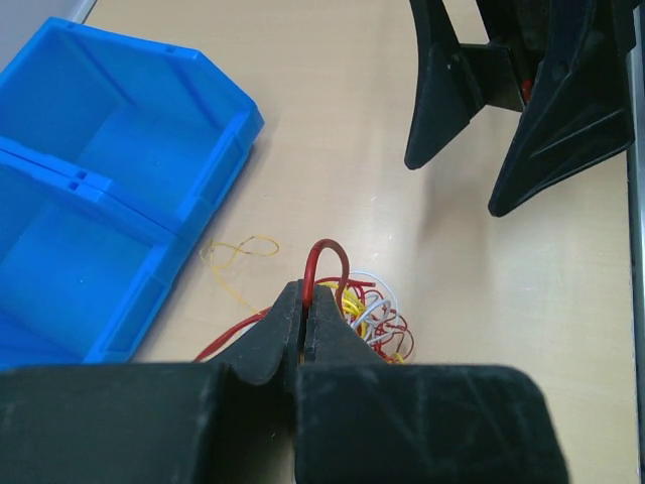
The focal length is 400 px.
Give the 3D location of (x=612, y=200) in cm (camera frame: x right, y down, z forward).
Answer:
(25.6, -4.2, 34.8)

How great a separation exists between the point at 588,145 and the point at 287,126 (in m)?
0.309

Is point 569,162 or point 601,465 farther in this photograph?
point 601,465

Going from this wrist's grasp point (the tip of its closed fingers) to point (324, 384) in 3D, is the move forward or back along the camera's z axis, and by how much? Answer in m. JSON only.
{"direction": "back", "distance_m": 0.115}

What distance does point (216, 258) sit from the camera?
1.309 ft

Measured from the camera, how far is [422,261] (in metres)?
0.359

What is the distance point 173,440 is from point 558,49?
22.6 centimetres

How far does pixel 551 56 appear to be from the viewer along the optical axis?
0.190m

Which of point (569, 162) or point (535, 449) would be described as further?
point (569, 162)

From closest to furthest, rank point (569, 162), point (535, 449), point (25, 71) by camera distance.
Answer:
point (535, 449) < point (569, 162) < point (25, 71)

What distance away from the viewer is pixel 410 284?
1.157 ft

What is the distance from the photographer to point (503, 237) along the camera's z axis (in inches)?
13.90

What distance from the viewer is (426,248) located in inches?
14.28

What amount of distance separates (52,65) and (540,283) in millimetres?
544

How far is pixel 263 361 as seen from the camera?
78mm

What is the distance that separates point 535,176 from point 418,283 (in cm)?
15.5

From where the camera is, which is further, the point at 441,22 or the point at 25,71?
the point at 25,71

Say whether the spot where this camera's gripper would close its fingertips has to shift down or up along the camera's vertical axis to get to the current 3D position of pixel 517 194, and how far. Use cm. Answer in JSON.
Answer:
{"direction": "up", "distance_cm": 4.7}

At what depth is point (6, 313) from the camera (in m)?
0.413

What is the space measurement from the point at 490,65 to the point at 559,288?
19.0 centimetres

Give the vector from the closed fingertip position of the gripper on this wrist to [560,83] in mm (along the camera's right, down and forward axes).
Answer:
(120, -96, 39)

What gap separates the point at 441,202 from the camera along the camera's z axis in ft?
1.237

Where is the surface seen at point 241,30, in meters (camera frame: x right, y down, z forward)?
(-0.113, -0.291, 0.525)

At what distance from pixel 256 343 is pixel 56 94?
495 mm

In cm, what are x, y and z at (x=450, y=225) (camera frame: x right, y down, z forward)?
(11.7, -2.1, 36.7)

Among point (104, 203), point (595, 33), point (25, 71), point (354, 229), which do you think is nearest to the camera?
point (595, 33)

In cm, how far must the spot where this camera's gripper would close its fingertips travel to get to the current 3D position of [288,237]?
24.7
